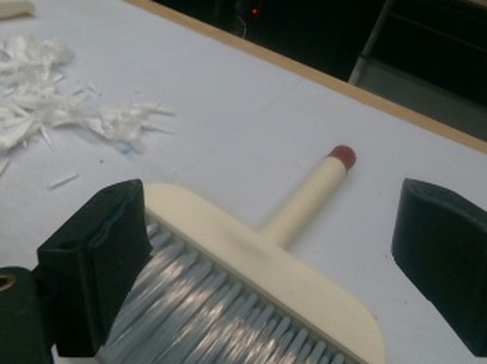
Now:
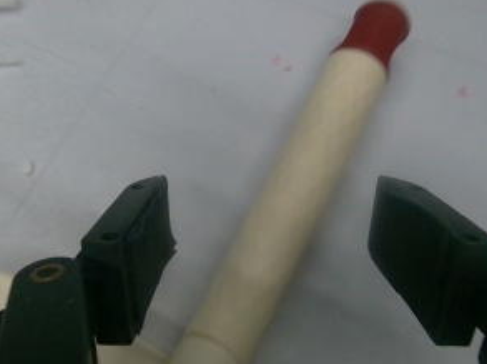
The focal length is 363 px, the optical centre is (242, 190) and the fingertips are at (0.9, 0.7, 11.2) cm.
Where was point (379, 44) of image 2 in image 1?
[344, 158]
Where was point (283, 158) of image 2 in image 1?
[300, 188]
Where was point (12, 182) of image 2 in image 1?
[166, 174]
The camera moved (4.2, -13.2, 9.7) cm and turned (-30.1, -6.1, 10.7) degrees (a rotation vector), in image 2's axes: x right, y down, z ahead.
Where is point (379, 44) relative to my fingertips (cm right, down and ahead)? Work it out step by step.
Match in image 1: (344, 158)
Lens distortion: small
With the camera's turn undone = (344, 158) rotated by (30.1, 6.1, -10.7) degrees = (387, -102)
Shift in y = -102 - 44 = -146 px
Pixels from centre = -102 - 190 = -292 px
Depth = (focal length × move down - pixels from centre × move ahead) / shift = (363 × (-13.2) - (-292) × 9.7) / (-146) = (-4791.6 - (-2832.4)) / (-146) = -1959.2 / (-146) = 13.4 cm
Right of the camera = (x - centre x) × depth / focal length = (379 - 242) × 13.4 / 363 = 5.1 cm
Down from the camera = (y - centre y) × depth / focal length = (44 - 190) × 13.4 / 363 = -5.4 cm
Offset = (right, down, depth) - fingertips = (5.1, -5.4, 13.4) - (0.9, 0.7, 11.2) = (4.2, -6.1, 2.2) cm
Is that point where the fingertips would close? no
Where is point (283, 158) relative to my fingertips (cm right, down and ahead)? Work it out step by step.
Match in image 1: (300, 188)
Lens distortion: small
With the camera's turn undone = (300, 188) rotated by (30.1, 6.1, -10.7) degrees = (333, -43)
Shift in y = -43 - 158 = -201 px
Pixels from centre = -43 - 190 = -233 px
Depth = (focal length × move down - pixels from centre × move ahead) / shift = (363 × (-13.2) - (-233) × 9.7) / (-201) = (-4791.6 - (-2260.1)) / (-201) = -2531.5 / (-201) = 12.6 cm
Right of the camera = (x - centre x) × depth / focal length = (283 - 242) × 12.6 / 363 = 1.4 cm
Down from the camera = (y - centre y) × depth / focal length = (158 - 190) × 12.6 / 363 = -1.1 cm
Offset = (right, down, depth) - fingertips = (1.4, -1.1, 12.6) - (0.9, 0.7, 11.2) = (0.5, -1.8, 1.4) cm
Is that point where the fingertips would close? no
